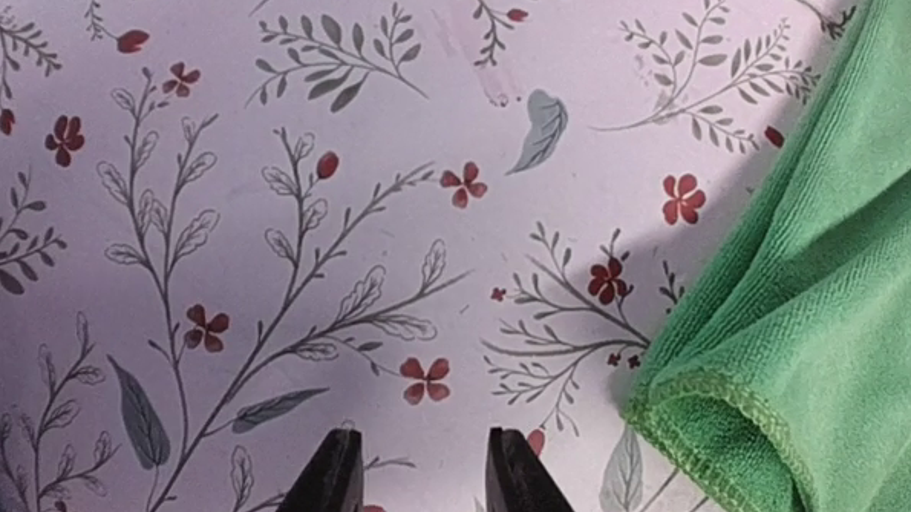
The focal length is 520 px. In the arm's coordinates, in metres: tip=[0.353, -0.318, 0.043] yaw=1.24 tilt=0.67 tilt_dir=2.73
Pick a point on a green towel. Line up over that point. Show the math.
Green towel: at (777, 387)
Where the gripper would land: (417, 413)
Offset right in the image ≈ 0.081 m
Offset up in the image ≈ 0.005 m
Image right, in the arm's axes = (cos(yaw), sin(yaw)) = (cos(1.24), sin(1.24)) = (0.325, 0.946)
Image up, in the arm's axes = (-sin(yaw), cos(yaw)) = (-0.946, 0.325)
Move = offset right * image right + offset up * image up = 0.081 * (0.325, 0.946) + 0.005 * (-0.946, 0.325) = (0.022, 0.078) m
Goal = tip + move = (0.353, -0.318) + (0.022, 0.078) = (0.375, -0.240) m
Distance to move = sqrt(0.022^2 + 0.078^2) = 0.081 m
Lined up to begin with (within 0.02 m)? 0.081 >= 0.02, so no
